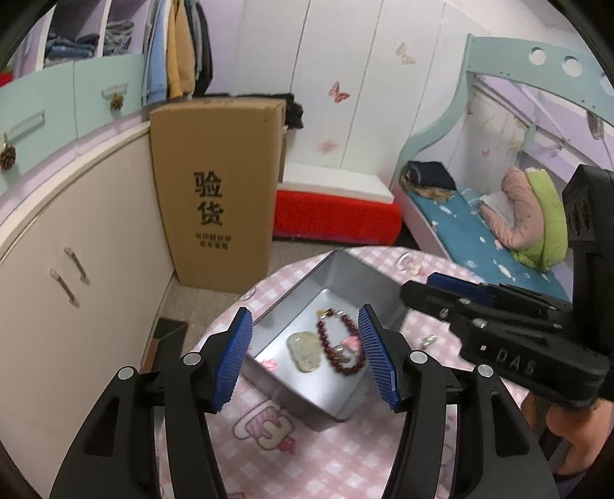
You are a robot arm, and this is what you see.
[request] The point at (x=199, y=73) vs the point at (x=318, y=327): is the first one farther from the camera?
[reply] yes
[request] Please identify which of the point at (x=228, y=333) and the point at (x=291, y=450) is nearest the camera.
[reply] the point at (x=228, y=333)
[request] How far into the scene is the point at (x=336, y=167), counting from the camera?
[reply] 146.4 centimeters
